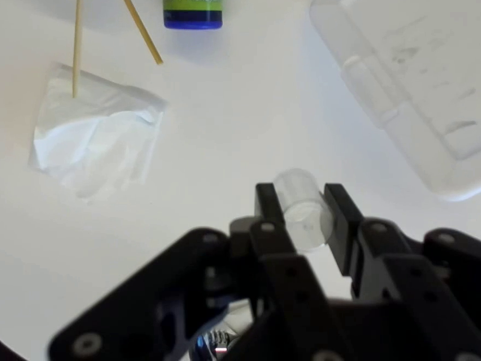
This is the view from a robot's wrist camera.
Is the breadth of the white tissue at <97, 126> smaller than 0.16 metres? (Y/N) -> Y
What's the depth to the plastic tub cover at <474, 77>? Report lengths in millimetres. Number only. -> 301
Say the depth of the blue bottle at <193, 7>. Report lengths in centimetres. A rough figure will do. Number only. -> 32
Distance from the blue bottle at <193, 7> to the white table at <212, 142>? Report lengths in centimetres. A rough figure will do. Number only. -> 14
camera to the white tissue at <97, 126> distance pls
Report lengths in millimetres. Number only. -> 388
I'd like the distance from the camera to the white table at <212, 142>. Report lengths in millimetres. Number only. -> 405
